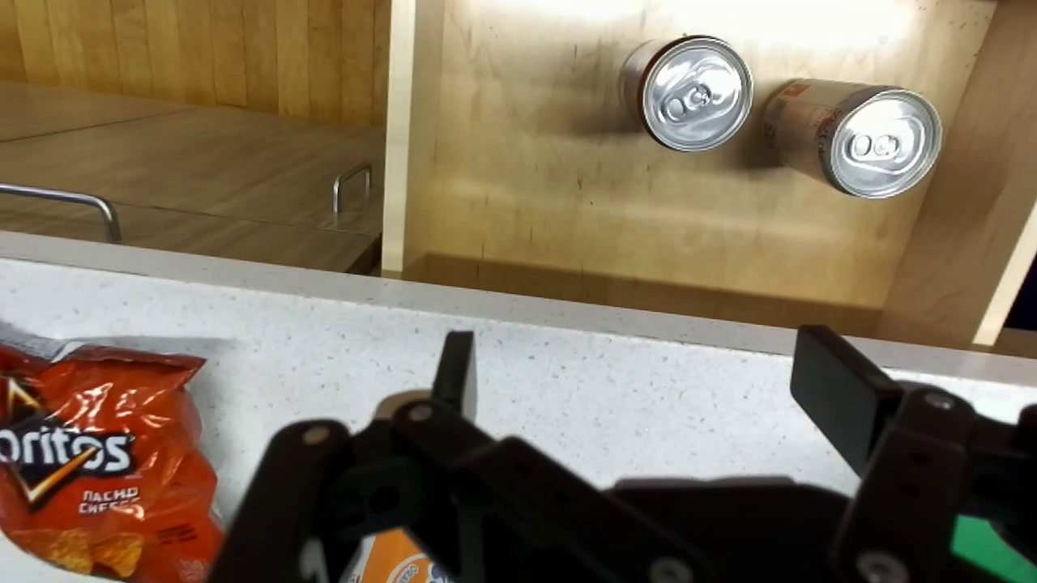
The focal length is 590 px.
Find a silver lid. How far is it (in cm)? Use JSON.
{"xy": [697, 95], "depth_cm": 29.1}
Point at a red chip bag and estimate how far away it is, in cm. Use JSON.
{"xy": [106, 474], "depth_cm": 25.9}
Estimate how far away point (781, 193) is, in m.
0.415
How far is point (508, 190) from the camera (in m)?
0.423
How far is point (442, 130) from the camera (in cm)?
41.2
